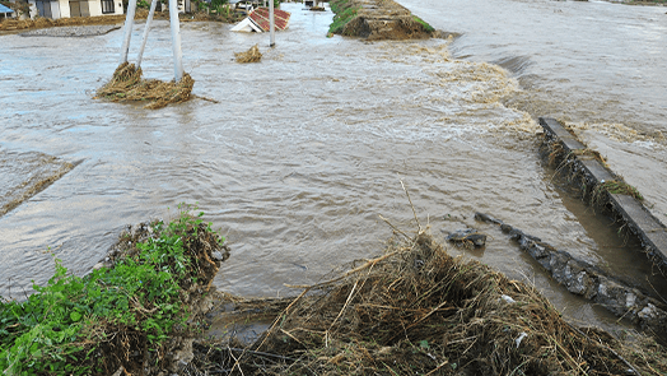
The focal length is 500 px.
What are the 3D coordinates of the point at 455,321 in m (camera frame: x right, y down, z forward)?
(0.99, 1.08, 4.09)

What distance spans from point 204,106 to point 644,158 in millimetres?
11260

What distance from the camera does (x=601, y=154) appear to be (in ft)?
32.8

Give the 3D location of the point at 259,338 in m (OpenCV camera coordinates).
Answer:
(-0.66, 1.33, 4.54)

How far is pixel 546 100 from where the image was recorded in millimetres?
14770

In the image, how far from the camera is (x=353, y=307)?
4.36m

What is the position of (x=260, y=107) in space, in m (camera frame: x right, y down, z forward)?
(-2.10, -2.32, 14.50)

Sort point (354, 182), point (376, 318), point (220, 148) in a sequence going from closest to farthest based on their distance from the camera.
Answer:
point (376, 318), point (354, 182), point (220, 148)

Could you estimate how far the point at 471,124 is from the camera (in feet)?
41.1

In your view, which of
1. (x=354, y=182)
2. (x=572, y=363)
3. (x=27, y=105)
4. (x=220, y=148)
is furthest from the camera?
(x=27, y=105)

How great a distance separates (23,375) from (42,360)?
150mm

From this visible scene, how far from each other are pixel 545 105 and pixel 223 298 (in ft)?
39.2

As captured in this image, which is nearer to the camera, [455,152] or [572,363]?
[572,363]

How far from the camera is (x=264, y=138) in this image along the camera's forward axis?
1163 cm

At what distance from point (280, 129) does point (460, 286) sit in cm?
859

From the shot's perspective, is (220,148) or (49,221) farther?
(220,148)

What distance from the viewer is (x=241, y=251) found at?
6669 millimetres

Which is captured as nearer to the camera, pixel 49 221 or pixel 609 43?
pixel 49 221

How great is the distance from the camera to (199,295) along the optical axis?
4.83m

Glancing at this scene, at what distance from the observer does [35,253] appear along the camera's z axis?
6633mm

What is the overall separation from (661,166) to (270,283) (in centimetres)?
809

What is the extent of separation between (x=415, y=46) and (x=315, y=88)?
1217 cm

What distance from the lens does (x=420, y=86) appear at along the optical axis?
17122mm
